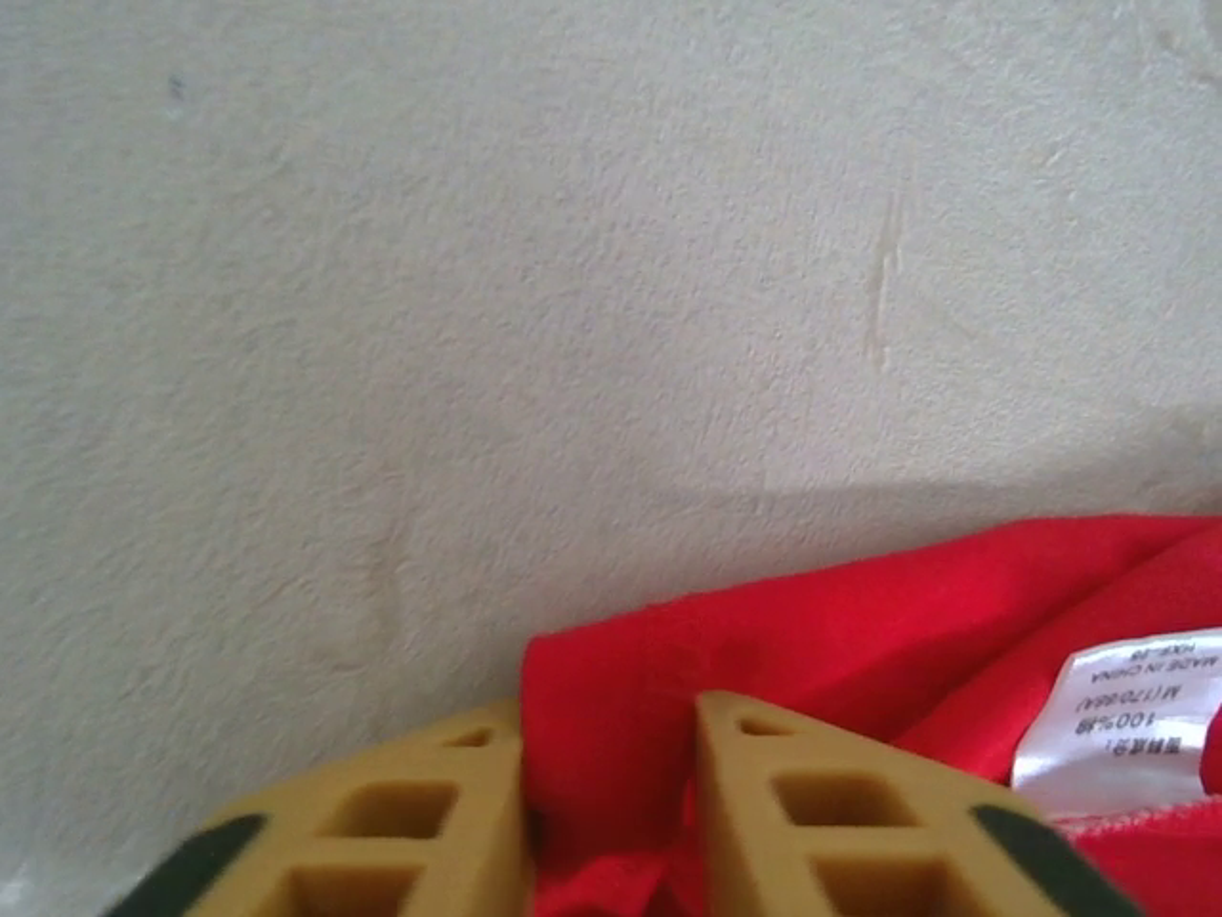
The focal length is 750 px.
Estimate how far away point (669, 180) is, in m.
0.09
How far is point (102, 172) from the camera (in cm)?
7.4
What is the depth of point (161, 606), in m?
0.08
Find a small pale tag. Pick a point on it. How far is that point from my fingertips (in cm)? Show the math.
Where the fingertips would meet: at (609, 725), depth ~ 9.4 cm
Small pale tag: at (1138, 717), depth ~ 9.9 cm
Forward = object depth - fingertip depth = 9.9 - 9.4 = 0.5 cm
Right of the fingertips ~ 7.1 cm
Down from the fingertips ~ 0.1 cm
Straight-line distance = sqrt(forward**2 + right**2 + down**2) = sqrt(0.5**2 + 7.1**2 + 0.1**2) = 7.1 cm
